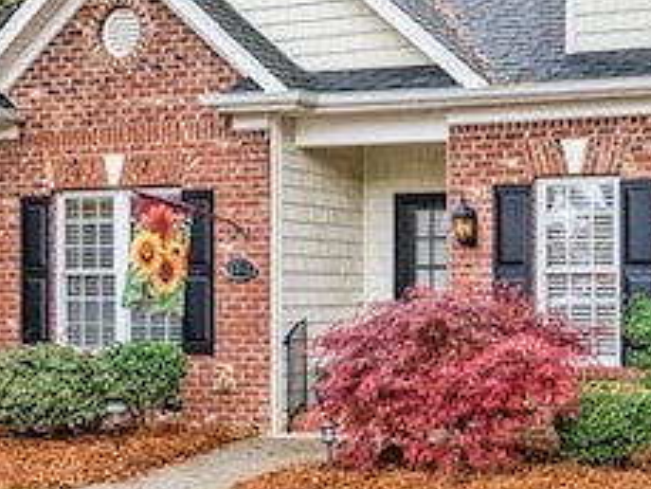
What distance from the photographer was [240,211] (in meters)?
11.9

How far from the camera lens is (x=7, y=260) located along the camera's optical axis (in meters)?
13.2

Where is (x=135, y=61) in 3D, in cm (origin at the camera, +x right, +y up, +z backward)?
(-184, 181, -1243)

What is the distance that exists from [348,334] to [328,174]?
9.84ft

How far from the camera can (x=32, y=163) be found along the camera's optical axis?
1304 centimetres

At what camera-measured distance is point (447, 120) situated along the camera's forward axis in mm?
11215

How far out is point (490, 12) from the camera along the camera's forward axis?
12.2 m

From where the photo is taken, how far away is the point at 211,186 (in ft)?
39.6

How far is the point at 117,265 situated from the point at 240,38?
2580 mm

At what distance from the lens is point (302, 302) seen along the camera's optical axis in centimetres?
1205

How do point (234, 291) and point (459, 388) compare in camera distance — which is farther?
point (234, 291)

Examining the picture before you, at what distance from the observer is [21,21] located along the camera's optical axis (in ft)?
41.9

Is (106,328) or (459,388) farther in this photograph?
(106,328)

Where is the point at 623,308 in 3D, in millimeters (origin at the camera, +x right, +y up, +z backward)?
(2527, -557, -10283)

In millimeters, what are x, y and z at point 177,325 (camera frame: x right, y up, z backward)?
(-1385, -762, -12355)

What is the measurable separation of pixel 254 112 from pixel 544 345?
3.95m

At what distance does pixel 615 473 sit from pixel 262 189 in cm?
443

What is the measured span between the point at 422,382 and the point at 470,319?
0.60 m

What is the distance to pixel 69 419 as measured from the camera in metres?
11.3

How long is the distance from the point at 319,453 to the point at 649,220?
3.43 m
